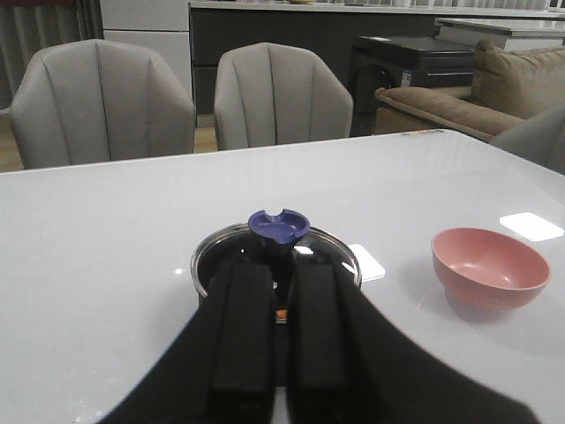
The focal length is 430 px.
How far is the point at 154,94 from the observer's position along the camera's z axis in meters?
1.291

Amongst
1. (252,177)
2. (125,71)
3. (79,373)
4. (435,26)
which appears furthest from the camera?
(435,26)

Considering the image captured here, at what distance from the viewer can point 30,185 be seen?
2.565 ft

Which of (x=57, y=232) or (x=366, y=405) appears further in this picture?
(x=57, y=232)

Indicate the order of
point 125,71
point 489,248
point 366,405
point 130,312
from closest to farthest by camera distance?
point 366,405 < point 130,312 < point 489,248 < point 125,71

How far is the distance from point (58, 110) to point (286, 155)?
0.689 m

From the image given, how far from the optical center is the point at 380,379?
0.067 metres

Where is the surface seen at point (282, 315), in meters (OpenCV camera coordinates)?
(0.000, 0.114, 0.402)

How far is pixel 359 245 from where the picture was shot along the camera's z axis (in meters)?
0.647

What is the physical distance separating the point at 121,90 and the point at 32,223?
2.377ft

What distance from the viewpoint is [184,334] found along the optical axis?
0.266 feet

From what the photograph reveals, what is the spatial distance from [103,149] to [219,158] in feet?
1.844

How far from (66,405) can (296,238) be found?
25.1cm

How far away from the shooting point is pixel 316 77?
1453 millimetres

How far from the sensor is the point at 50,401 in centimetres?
38.9

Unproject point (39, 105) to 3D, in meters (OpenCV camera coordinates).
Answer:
(-0.647, -0.230, 1.158)

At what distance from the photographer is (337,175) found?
2.905 ft

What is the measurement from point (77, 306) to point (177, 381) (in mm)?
496

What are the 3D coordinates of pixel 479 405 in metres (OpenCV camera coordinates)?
(0.028, 0.031, 0.063)

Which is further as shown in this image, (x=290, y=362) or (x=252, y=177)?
(x=252, y=177)

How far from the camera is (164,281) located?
54.9cm

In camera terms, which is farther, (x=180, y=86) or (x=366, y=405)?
(x=180, y=86)

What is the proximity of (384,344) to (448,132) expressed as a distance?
1.206m
